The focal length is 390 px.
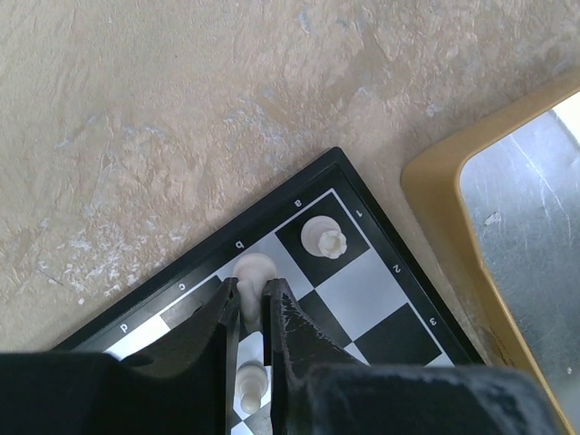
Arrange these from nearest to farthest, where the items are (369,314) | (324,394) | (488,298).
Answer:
(324,394) → (488,298) → (369,314)

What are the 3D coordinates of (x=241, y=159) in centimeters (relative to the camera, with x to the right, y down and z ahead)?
(-2.3, -2.8, 18.6)

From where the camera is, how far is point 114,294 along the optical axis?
18.5cm

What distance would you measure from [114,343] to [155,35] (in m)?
0.141

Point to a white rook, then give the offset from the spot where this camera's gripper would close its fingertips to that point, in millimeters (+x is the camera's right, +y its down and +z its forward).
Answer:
[323,238], offset (26, -17, 19)

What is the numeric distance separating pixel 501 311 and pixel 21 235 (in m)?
0.213

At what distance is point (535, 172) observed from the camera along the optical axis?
0.651 ft

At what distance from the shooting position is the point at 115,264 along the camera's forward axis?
18.4 centimetres

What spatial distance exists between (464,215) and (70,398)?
140 millimetres

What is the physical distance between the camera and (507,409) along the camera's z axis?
31mm

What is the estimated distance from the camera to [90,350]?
0.577 feet

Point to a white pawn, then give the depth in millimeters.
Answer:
(249,384), 174 millimeters

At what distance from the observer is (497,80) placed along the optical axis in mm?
195

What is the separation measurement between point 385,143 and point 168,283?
0.122 m

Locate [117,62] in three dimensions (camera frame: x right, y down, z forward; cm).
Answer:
(-8.0, -7.1, 17.7)

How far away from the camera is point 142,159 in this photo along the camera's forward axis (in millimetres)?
181

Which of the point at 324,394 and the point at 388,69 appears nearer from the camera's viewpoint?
the point at 324,394

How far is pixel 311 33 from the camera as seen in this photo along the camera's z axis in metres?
0.184

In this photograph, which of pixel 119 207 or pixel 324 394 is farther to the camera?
pixel 119 207
